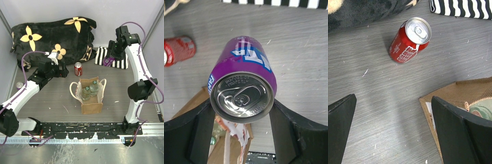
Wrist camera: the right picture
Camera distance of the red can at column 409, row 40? 24.4 cm
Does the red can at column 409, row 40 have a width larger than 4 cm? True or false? true
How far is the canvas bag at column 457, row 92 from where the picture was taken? 31.1 cm
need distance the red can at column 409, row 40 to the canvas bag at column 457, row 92 16.8 cm
